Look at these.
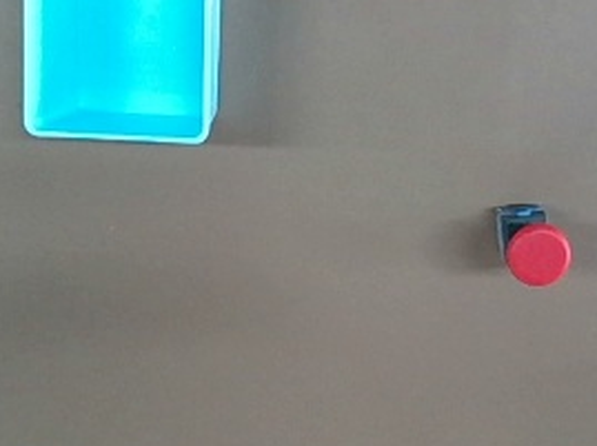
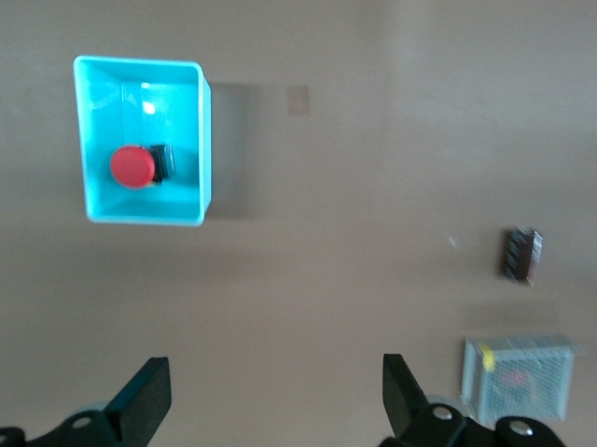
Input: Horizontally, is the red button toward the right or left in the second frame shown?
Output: left
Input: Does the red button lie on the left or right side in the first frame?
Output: right
